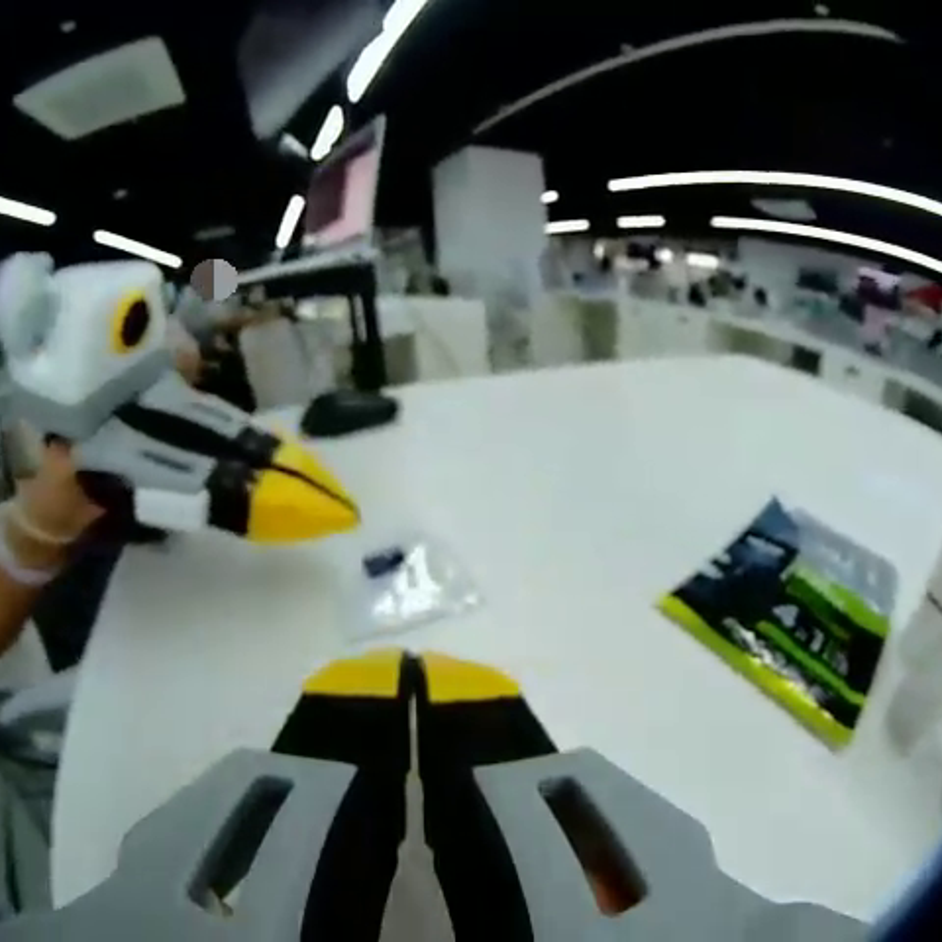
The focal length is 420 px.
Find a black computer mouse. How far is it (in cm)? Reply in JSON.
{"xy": [348, 411], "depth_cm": 38.7}
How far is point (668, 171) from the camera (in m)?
3.168
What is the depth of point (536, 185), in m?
3.735
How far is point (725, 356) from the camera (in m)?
0.718
